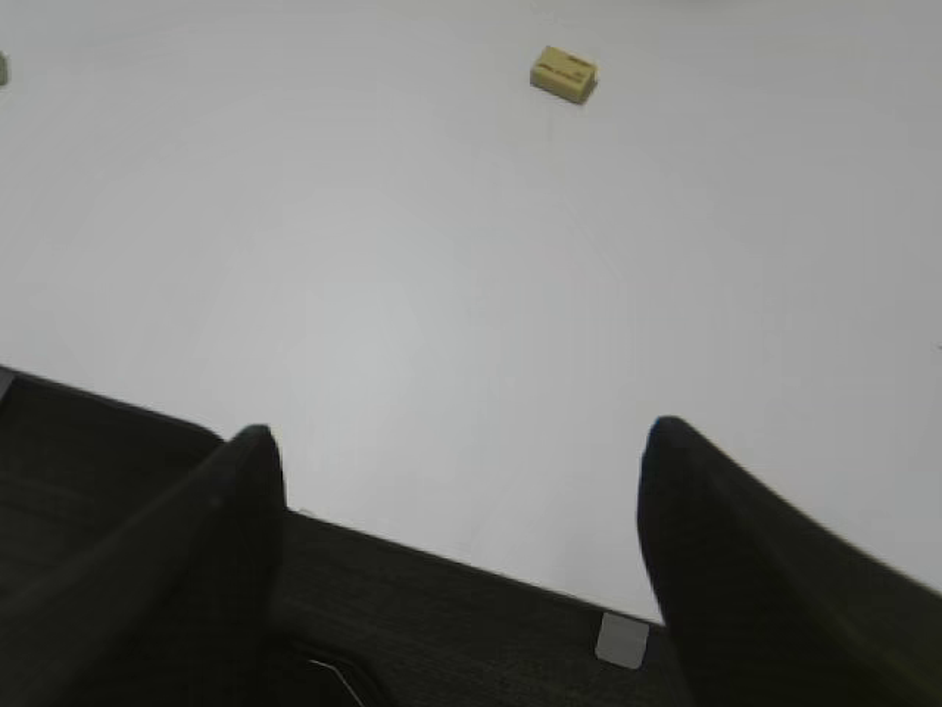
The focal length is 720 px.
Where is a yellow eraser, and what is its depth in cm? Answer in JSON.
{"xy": [564, 74], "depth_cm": 39.7}
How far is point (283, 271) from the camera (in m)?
0.358
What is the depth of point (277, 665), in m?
0.842
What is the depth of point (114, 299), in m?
0.352
